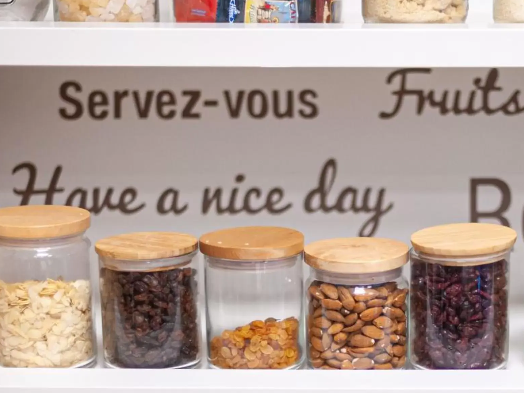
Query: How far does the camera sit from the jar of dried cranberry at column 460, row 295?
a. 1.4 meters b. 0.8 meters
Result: a. 1.4 meters
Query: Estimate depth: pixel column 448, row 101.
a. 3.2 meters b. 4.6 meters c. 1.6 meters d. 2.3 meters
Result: c. 1.6 meters
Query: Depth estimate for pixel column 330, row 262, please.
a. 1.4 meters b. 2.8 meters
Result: a. 1.4 meters
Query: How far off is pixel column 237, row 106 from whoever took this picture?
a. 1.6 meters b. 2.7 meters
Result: a. 1.6 meters
